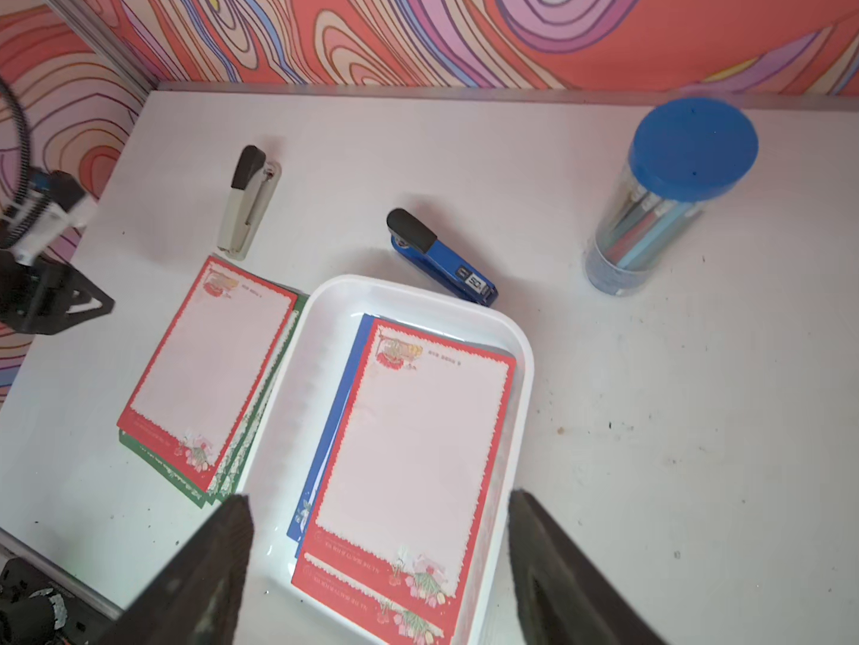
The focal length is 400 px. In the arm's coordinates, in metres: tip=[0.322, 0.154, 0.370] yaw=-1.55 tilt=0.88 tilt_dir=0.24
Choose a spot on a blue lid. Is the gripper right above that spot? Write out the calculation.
Blue lid: pixel (694, 146)
Where the gripper would land: (469, 475)
Gap right in the picture: about 0.171 m
Gap up in the picture: about 0.190 m
Picture right, in the arm's axes = (cos(yaw), sin(yaw)) = (cos(-1.55), sin(-1.55)) = (0.021, -1.000)
Picture up, in the arm's axes = (-sin(yaw), cos(yaw)) = (1.000, 0.021)
Move = gap right * picture right + gap up * picture up = 0.171 * (0.021, -1.000) + 0.190 * (1.000, 0.021) = (0.194, -0.167) m
New position = tip + move = (0.322, 0.154) + (0.194, -0.167) = (0.516, -0.013) m
Distance to move = sqrt(0.194^2 + (-0.167)^2) = 0.256 m
Lined up (within 0.02 m)? 0.256 >= 0.02, so no
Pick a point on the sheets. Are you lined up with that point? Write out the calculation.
Sheets: pixel (423, 425)
Where the gripper would land: (469, 475)
Gap right in the picture: about -0.047 m
Gap up in the picture: about 0.046 m
Picture right, in the arm's axes = (cos(yaw), sin(yaw)) = (cos(-1.55), sin(-1.55)) = (0.021, -1.000)
Picture up, in the arm's axes = (-sin(yaw), cos(yaw)) = (1.000, 0.021)
Move = gap right * picture right + gap up * picture up = -0.047 * (0.021, -1.000) + 0.046 * (1.000, 0.021) = (0.045, 0.048) m
New position = tip + move = (0.322, 0.154) + (0.045, 0.048) = (0.367, 0.202) m
Distance to move = sqrt(0.045^2 + 0.048^2) = 0.066 m
Lined up (within 0.02 m)? 0.066 >= 0.02, so no
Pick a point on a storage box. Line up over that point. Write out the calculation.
Storage box: pixel (526, 364)
Where the gripper would land: (469, 475)
Gap right in the picture: about 0.063 m
Gap up in the picture: about 0.091 m
Picture right, in the arm's axes = (cos(yaw), sin(yaw)) = (cos(-1.55), sin(-1.55)) = (0.021, -1.000)
Picture up, in the arm's axes = (-sin(yaw), cos(yaw)) = (1.000, 0.021)
Move = gap right * picture right + gap up * picture up = 0.063 * (0.021, -1.000) + 0.091 * (1.000, 0.021) = (0.092, -0.061) m
New position = tip + move = (0.322, 0.154) + (0.092, -0.061) = (0.414, 0.093) m
Distance to move = sqrt(0.092^2 + (-0.061)^2) = 0.110 m
Lined up before moving (within 0.02 m)? 0.110 >= 0.02, so no
